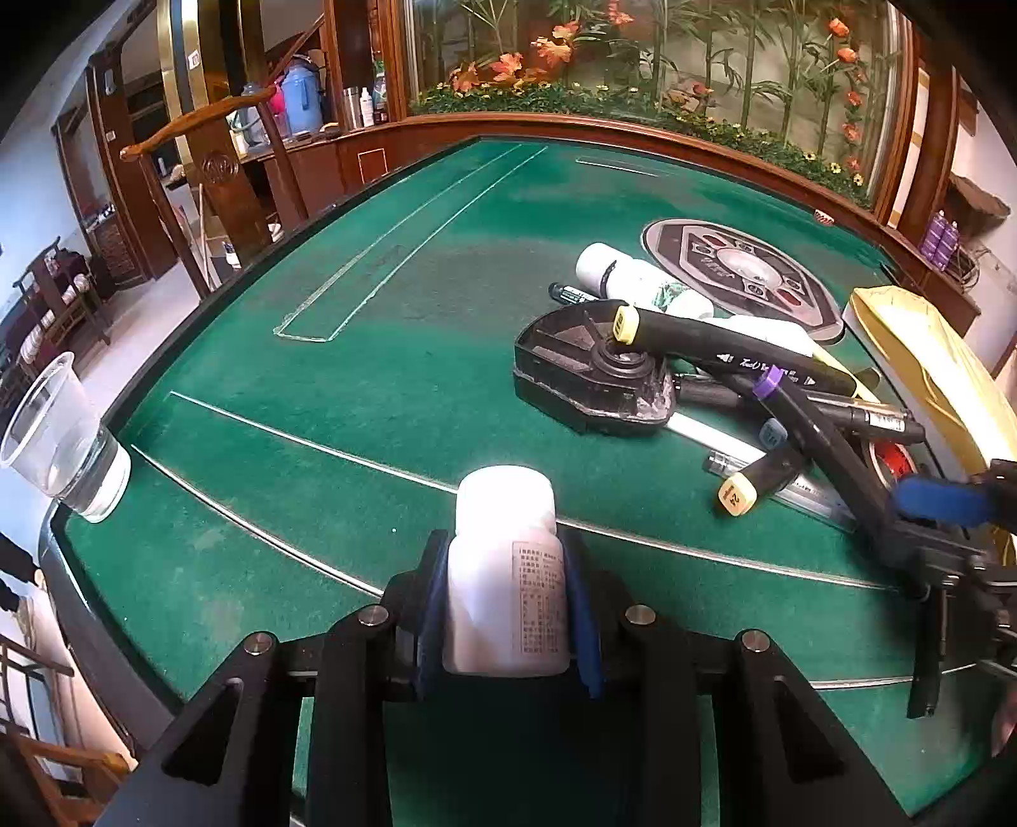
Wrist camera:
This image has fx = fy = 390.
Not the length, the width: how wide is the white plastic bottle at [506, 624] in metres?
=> 0.030 m
